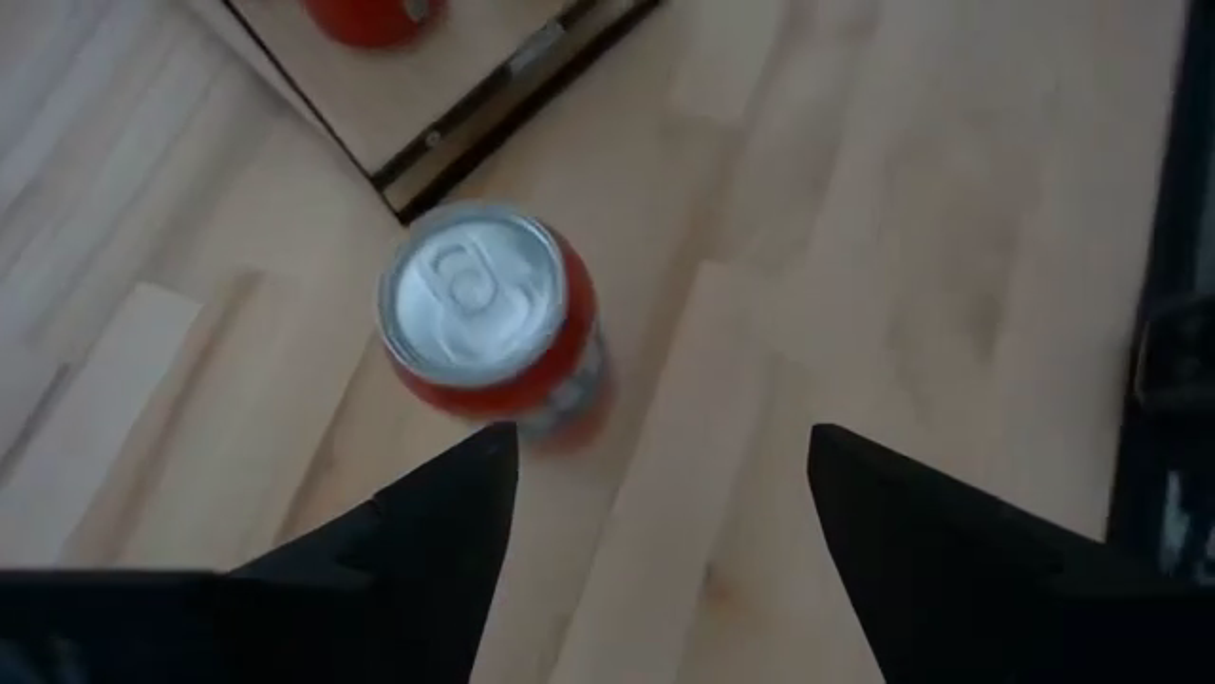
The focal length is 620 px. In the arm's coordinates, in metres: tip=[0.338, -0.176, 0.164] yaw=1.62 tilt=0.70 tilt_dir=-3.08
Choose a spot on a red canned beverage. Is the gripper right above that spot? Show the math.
Red canned beverage: at (486, 291)
Where the gripper would land: (642, 527)
Gap right in the image ≈ -0.045 m
Gap up in the image ≈ 0.056 m
Image right, in the arm's axes = (cos(yaw), sin(yaw)) = (cos(1.62), sin(1.62)) = (-0.049, 0.999)
Image up, in the arm's axes = (-sin(yaw), cos(yaw)) = (-0.999, -0.049)
Move = gap right × image right + gap up × image up = -0.045 × (-0.049, 0.999) + 0.056 × (-0.999, -0.049) = (-0.054, -0.048) m
New position = tip + move = (0.338, -0.176) + (-0.054, -0.048) = (0.284, -0.224) m
Length of the move = √((-0.054)² + (-0.048)²) = 0.072 m
Lined up (within 0.02 m)? 0.072 ≥ 0.02, so no
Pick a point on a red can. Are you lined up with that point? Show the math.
Red can: at (390, 31)
Where the gripper would land: (642, 527)
Gap right in the image ≈ -0.111 m
Gap up in the image ≈ 0.212 m
Image right, in the arm's axes = (cos(yaw), sin(yaw)) = (cos(1.62), sin(1.62)) = (-0.049, 0.999)
Image up, in the arm's axes = (-sin(yaw), cos(yaw)) = (-0.999, -0.049)
Move = gap right × image right + gap up × image up = -0.111 × (-0.049, 0.999) + 0.212 × (-0.999, -0.049) = (-0.206, -0.121) m
New position = tip + move = (0.338, -0.176) + (-0.206, -0.121) = (0.132, -0.297) m
Length of the move = √((-0.206)² + (-0.121)²) = 0.239 m
Lined up (within 0.02 m)? 0.239 ≥ 0.02, so no
